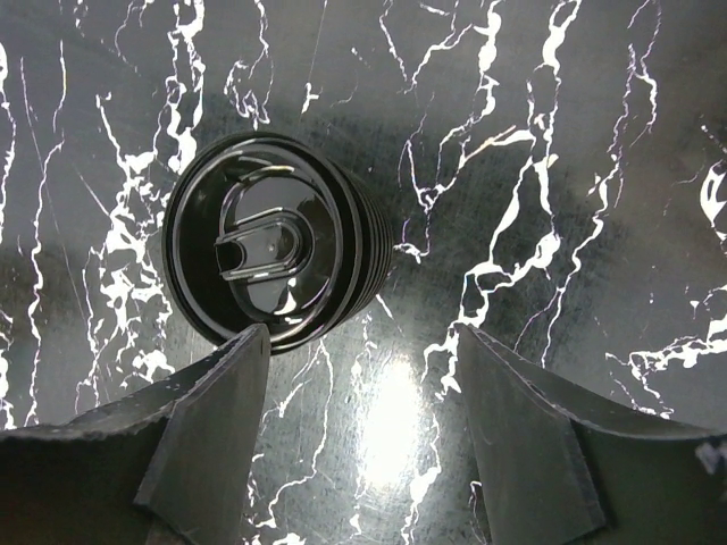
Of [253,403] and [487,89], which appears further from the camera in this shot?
[487,89]

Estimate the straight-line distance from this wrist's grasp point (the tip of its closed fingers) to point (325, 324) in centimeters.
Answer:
3.1

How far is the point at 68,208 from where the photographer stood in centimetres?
28.7

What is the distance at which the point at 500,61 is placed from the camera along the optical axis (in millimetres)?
239

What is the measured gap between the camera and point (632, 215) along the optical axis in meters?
0.24

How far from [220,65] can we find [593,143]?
216mm

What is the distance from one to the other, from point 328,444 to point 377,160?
0.590 ft

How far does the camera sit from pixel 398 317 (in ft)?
0.88

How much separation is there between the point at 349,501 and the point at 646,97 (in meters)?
0.29

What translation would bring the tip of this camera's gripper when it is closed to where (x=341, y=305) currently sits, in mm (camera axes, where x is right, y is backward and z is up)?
(-9, -23, 8)

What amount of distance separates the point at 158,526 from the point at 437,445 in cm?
22.7

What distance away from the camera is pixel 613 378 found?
0.26 m

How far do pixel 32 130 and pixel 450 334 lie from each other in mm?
294

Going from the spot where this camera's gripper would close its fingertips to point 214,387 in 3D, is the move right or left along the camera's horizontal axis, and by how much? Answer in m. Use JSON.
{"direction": "left", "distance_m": 0.031}

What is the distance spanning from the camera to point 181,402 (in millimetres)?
84

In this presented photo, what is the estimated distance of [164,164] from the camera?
0.27 meters

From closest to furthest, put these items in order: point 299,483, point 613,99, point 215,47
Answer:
point 613,99 → point 215,47 → point 299,483

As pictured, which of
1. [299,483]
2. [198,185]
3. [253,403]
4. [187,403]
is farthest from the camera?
[299,483]

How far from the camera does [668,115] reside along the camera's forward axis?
0.23 metres

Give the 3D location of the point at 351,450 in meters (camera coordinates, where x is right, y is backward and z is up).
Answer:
(-0.010, -0.284, -0.111)

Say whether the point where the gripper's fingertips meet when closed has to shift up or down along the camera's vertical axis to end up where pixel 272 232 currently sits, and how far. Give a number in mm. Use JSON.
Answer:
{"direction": "up", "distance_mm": 39}

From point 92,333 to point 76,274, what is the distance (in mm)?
41

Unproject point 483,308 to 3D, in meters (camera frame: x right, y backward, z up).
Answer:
(0.067, -0.259, -0.018)

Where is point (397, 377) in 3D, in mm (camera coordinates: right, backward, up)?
(18, -273, -61)

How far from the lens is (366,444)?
0.925 ft

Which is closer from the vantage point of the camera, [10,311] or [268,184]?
[268,184]

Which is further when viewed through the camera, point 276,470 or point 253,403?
point 276,470
